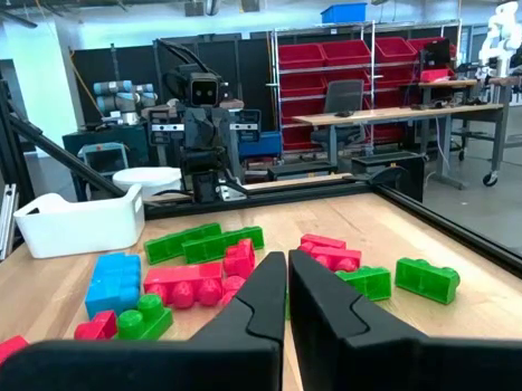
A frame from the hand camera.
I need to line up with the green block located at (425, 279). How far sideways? From here, 19 cm right.
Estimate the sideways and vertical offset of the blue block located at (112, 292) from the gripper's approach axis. You'd move 17 cm left and 19 cm down.
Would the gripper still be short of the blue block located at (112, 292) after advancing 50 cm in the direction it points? No
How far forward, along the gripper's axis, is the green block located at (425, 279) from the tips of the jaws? 25 cm more.
